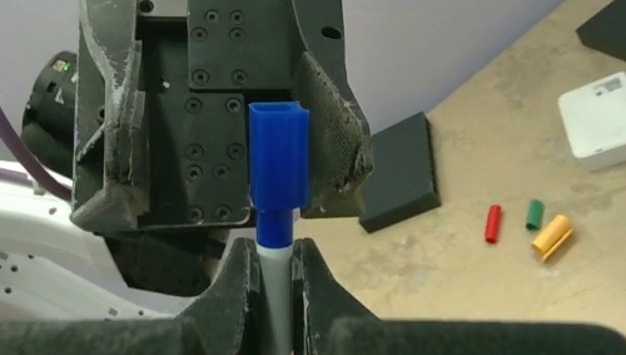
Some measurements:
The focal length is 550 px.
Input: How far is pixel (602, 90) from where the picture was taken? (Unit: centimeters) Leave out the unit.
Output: 57.2
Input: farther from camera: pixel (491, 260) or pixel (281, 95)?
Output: pixel (491, 260)
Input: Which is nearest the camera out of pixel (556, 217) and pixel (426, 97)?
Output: pixel (556, 217)
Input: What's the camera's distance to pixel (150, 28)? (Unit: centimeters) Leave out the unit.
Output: 20.8
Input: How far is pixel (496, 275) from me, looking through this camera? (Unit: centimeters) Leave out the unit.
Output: 53.7
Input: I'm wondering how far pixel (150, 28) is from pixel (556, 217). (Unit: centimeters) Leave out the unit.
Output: 43.1
